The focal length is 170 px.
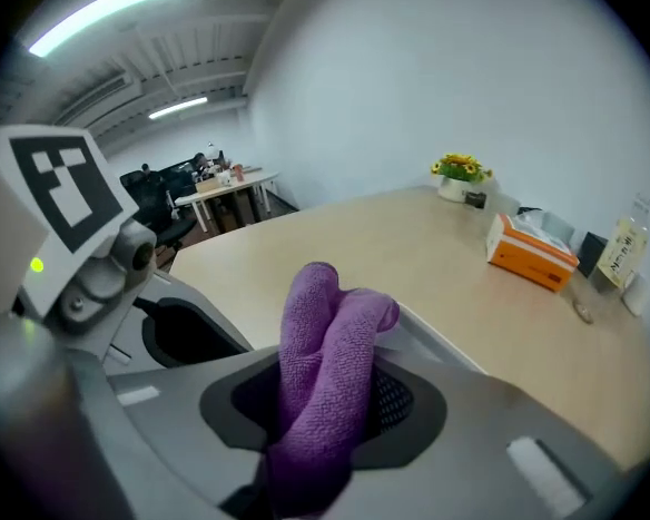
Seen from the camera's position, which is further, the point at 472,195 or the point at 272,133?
the point at 272,133

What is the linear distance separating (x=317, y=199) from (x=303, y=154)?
0.543m

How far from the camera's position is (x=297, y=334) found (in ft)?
0.285

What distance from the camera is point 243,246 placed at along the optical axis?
330 millimetres

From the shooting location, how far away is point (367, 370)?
6.8 centimetres

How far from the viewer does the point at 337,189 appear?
1413 mm

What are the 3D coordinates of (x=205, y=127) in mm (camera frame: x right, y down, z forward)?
(-2926, -3250, 2962)

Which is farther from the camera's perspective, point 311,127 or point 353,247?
point 311,127

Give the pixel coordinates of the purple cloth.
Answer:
(328, 339)

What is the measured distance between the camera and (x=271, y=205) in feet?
10.699

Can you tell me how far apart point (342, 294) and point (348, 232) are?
0.246 meters

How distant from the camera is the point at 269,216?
108.83 inches

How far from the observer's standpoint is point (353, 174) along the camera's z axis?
1158 millimetres

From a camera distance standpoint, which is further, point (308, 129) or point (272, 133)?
point (272, 133)

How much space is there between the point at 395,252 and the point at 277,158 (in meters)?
2.805

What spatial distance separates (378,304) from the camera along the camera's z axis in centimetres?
10.7

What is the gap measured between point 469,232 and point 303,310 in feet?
1.390

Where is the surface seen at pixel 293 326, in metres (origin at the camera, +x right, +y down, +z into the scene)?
(-0.018, 0.038, 0.090)
